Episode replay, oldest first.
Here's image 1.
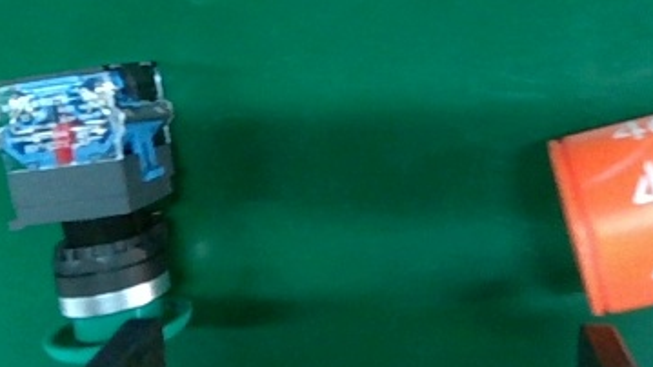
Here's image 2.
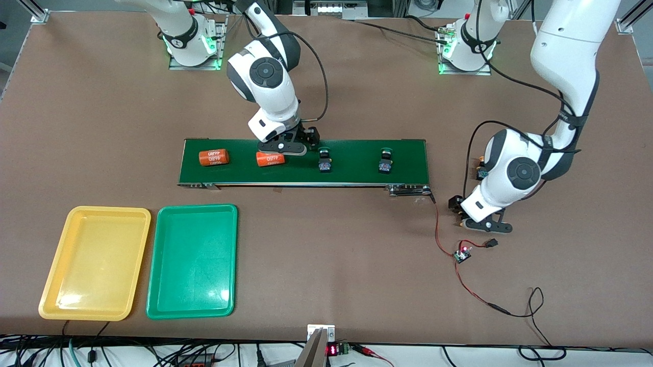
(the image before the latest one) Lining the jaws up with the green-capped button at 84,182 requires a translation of 77 mm left and 32 mm up.
